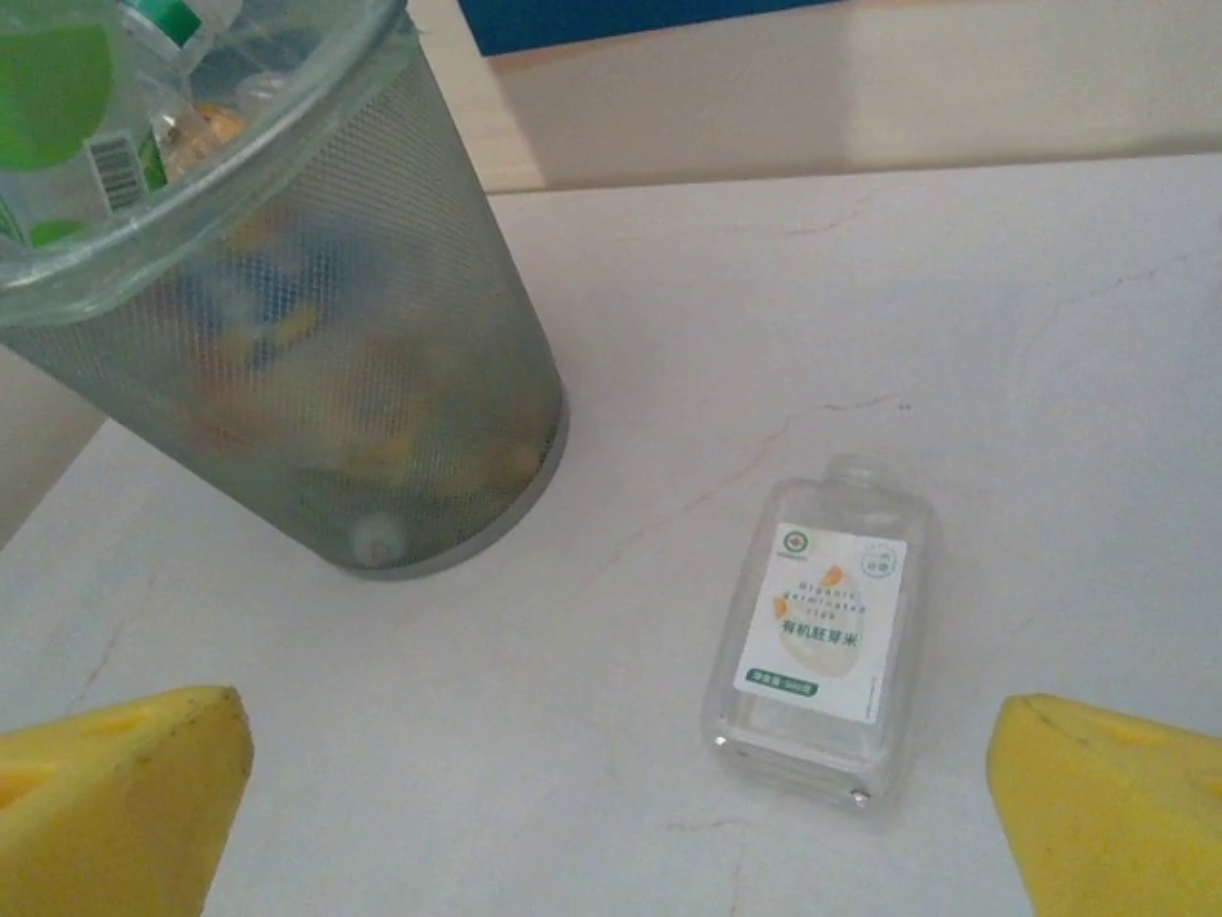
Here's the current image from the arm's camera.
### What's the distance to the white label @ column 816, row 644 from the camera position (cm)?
Somewhere near 32.8 centimeters.

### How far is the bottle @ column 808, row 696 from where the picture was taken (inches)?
The depth is 12.4 inches.

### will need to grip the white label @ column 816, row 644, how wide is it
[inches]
2.3 inches wide.

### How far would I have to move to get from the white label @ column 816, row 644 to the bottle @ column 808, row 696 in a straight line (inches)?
approx 0.9 inches

